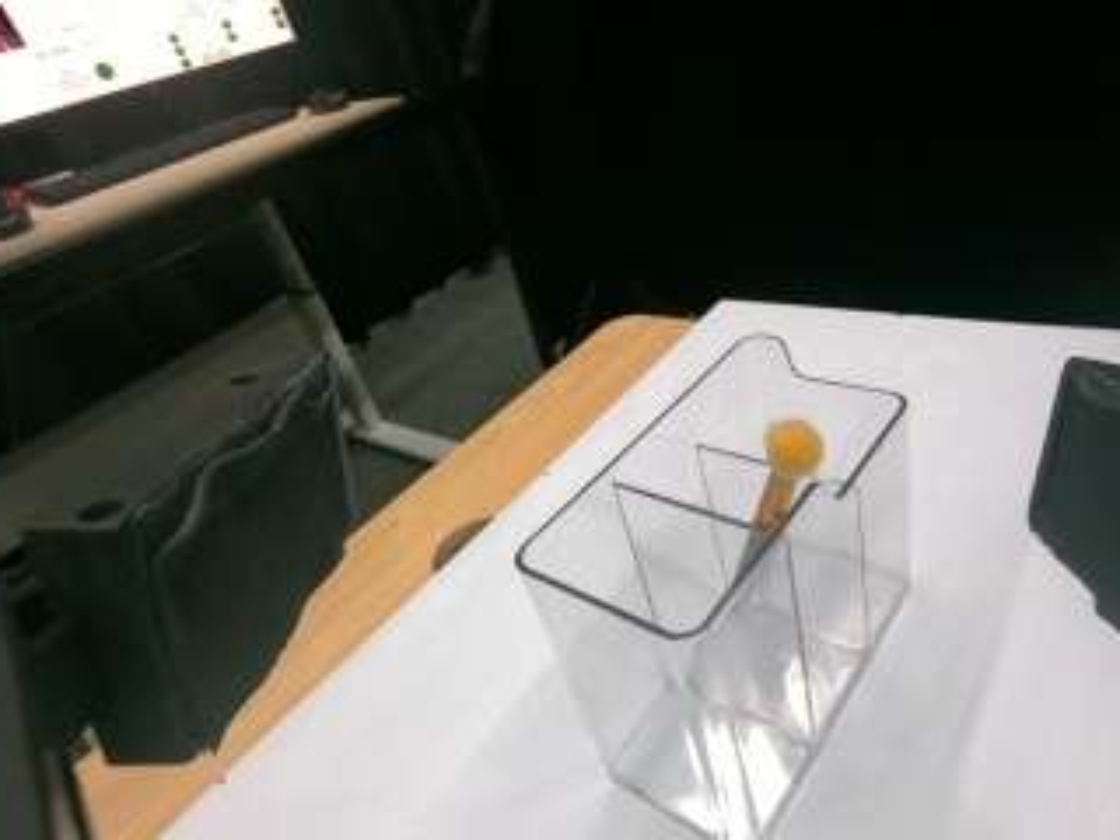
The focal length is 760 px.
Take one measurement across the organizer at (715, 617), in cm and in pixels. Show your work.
Physical size: about 14.6 cm
Edges: (607, 759), (825, 384)
Size in pixels = sqrt((825 - 607)^2 + (759 - 384)^2) = 434 px
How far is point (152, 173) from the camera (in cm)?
120.6
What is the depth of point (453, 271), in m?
2.48
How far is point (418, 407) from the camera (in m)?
1.94
